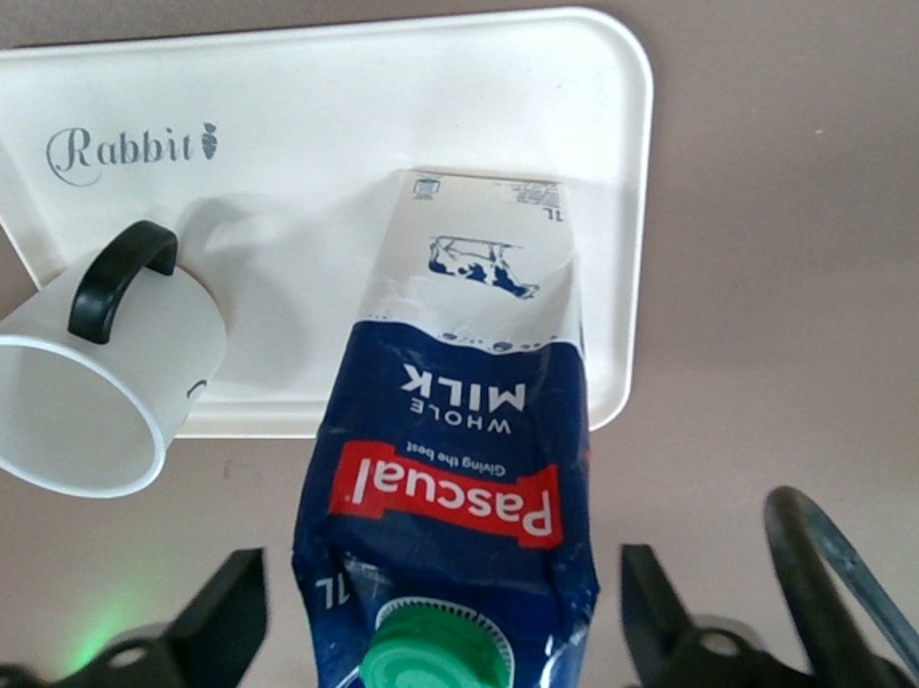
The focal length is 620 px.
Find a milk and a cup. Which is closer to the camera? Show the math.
Milk: at (463, 424), depth: about 16.3 cm
Cup: at (98, 396), depth: about 28.4 cm
Compare the depths: 16.3 < 28.4
Closer: milk
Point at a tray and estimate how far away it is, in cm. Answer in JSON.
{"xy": [288, 122], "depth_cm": 26.5}
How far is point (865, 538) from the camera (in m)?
0.409
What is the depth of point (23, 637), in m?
0.561
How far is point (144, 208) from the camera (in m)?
0.292
